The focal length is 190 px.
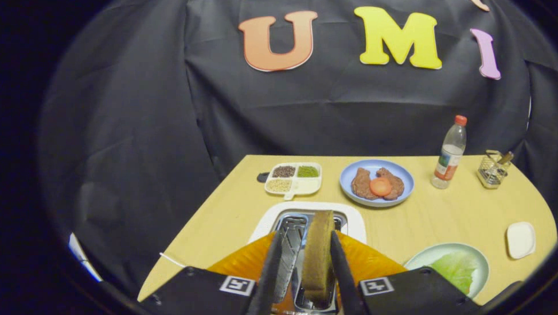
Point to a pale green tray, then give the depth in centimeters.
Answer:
(424, 256), 20.6 centimeters

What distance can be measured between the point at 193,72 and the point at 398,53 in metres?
0.901

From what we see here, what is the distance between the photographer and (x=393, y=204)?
36.9cm

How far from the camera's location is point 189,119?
0.792 metres

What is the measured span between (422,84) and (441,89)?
0.098 m

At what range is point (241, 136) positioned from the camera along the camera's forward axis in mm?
857

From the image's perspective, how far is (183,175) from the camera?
2.643 feet

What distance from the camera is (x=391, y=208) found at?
1.252ft

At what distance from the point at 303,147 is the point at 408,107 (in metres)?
0.498

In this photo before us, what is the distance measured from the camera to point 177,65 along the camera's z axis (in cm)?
64.7

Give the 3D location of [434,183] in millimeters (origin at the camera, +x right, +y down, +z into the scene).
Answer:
(444, 92, 390)

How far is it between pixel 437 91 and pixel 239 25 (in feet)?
3.044

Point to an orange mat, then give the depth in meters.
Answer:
[367, 261], 0.081 meters

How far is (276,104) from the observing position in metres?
0.740

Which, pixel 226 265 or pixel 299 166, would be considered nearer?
pixel 226 265

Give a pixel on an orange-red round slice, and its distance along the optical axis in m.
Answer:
(379,187), 0.425 m

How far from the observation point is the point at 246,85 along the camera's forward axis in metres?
0.727

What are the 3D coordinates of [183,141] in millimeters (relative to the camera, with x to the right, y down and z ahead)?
(-455, -80, 789)

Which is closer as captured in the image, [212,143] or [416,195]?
[416,195]

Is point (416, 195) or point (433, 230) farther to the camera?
point (416, 195)
